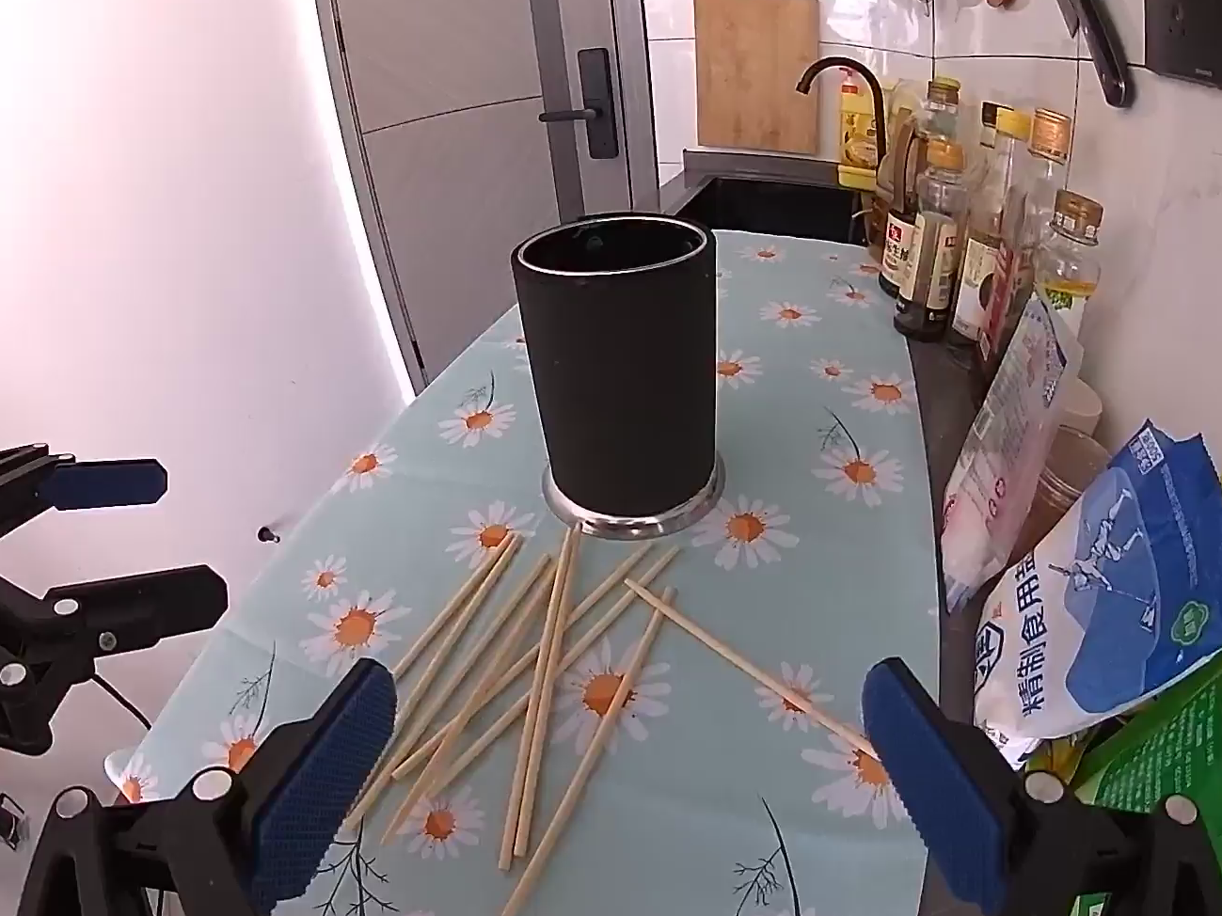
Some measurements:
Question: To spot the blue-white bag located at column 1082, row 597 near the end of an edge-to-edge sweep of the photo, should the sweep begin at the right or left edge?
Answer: Left.

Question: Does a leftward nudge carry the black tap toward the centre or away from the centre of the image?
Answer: Toward the centre.

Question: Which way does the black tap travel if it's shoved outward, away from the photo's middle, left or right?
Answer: Right.

